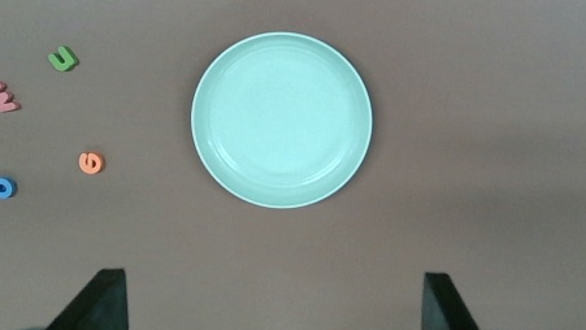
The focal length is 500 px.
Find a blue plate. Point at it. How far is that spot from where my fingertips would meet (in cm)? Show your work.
Where the fingertips would meet: at (279, 283), depth ≈ 16.4 cm
Blue plate: at (281, 114), depth ≈ 57.3 cm
Forward = object depth − fingertip depth = 57.3 − 16.4 = 40.9 cm
Right of the fingertips ≈ -2.5 cm
Down from the fingertips ≈ -4.4 cm
Distance = √(forward² + right² + down²) = √(40.9² + (-2.5)² + (-4.4)²) = 41.2 cm
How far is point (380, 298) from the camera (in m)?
0.614
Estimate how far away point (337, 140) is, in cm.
57.6
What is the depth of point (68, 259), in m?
0.612
